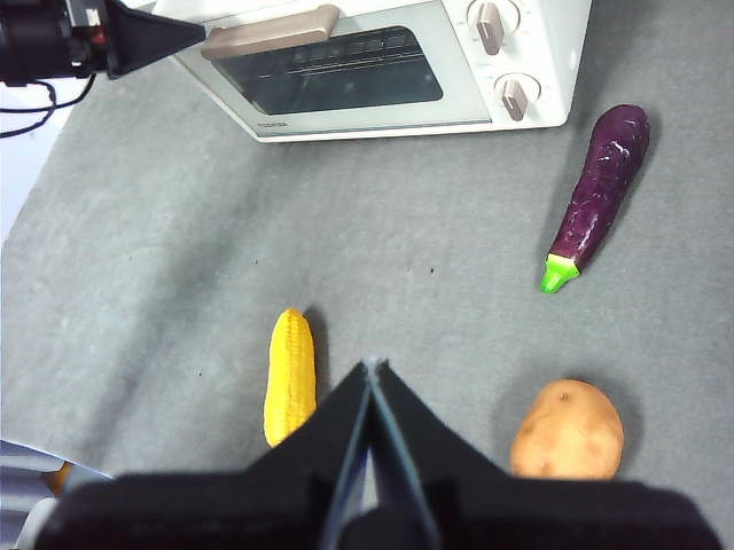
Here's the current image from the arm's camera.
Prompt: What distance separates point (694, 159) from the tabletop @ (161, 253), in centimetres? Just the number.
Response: 59.4

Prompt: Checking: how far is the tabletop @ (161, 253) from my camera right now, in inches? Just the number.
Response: 26.4

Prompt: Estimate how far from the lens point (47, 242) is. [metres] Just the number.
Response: 0.800

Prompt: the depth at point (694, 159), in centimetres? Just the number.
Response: 41.8

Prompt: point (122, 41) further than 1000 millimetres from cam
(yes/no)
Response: no

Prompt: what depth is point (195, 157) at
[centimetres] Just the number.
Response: 72.1

